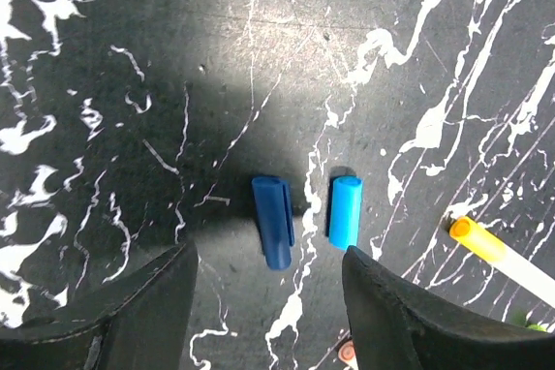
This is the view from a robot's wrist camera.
### Compute the depth of the yellow-capped pen at pixel (x=465, y=231) in camera coordinates. Report lengths in centimetres.
18.1 cm

### What's the camera's distance to the blue cap at pixel (x=271, y=190) (centimetres)?
14.7 cm

### The blue cap at pixel (x=271, y=190) width (centimetres)?
1.4 cm

### Please determine how far apart the blue cap at pixel (x=271, y=190) and the yellow-capped pen at pixel (x=465, y=231) are. Report lengths in centimetres.
10.1 cm

